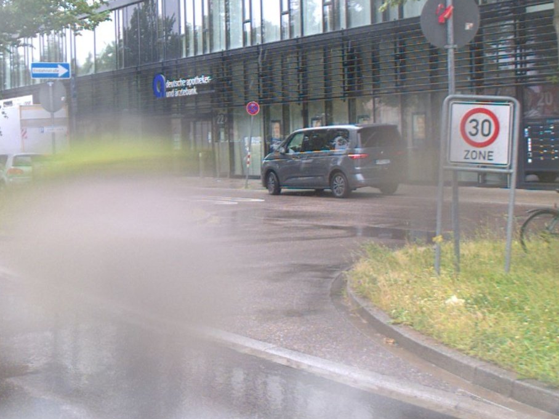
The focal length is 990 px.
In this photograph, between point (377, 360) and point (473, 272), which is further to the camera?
point (473, 272)

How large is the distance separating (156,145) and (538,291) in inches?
1560

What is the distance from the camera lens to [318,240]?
54.2ft

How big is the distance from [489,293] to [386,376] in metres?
2.27

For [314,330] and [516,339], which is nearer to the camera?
[516,339]

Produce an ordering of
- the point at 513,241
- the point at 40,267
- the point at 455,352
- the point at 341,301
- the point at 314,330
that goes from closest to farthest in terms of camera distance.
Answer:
the point at 455,352 < the point at 314,330 < the point at 341,301 < the point at 40,267 < the point at 513,241

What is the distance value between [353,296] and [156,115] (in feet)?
124

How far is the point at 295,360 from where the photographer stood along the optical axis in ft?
25.0

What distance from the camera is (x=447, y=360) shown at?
721cm

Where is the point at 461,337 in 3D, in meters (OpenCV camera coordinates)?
(1.30, 0.87, 7.42)

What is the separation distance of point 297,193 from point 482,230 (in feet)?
58.1

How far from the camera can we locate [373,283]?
9.73m

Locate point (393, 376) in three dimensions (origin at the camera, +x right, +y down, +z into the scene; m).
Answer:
(0.77, 1.09, 7.02)

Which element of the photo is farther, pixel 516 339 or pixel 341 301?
pixel 341 301

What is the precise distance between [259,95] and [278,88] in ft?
2.58

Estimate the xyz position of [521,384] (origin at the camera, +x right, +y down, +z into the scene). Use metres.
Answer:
(1.48, 1.02, 6.37)

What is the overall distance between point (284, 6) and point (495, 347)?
3211 cm

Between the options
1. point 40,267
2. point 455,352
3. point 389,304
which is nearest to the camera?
point 455,352

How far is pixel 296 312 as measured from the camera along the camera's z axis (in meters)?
9.70

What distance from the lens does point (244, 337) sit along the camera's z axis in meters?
8.31

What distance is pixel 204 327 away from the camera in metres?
8.81

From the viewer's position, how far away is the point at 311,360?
7.50 meters

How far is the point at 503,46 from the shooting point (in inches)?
1185
